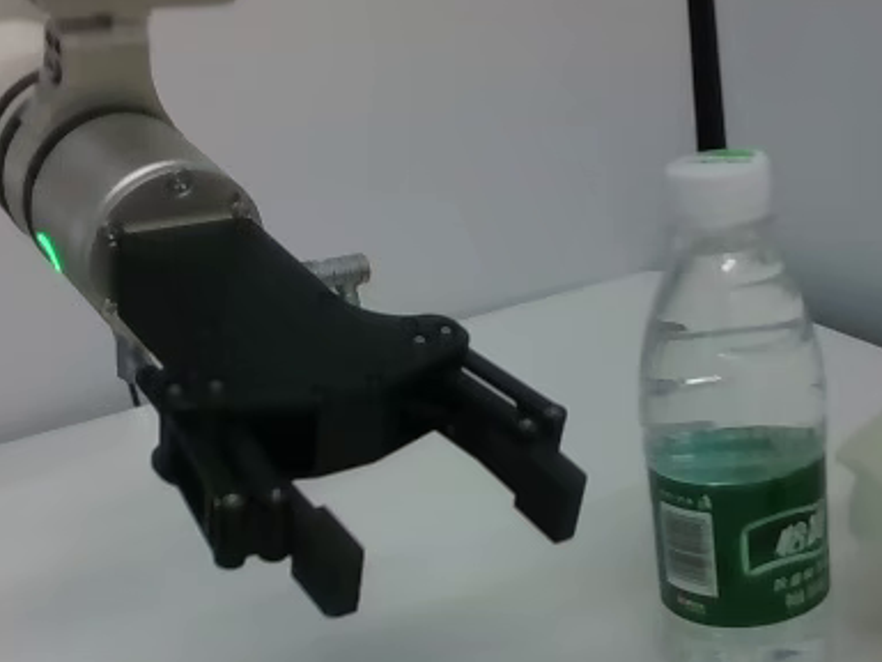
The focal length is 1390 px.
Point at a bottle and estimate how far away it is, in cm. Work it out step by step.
Position in the image: (733, 359)
Opposite edges: (644, 421), (825, 418)
Size in pixels = sqrt((825 - 644)^2 + (421 - 418)^2) = 181 px
Actual size: about 5.7 cm
Distance = focal length * actual size / size in pixels = 1390 * 5.7 / 181 = 43.8 cm
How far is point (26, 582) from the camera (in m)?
0.646
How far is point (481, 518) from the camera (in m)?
0.638
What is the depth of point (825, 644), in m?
0.480
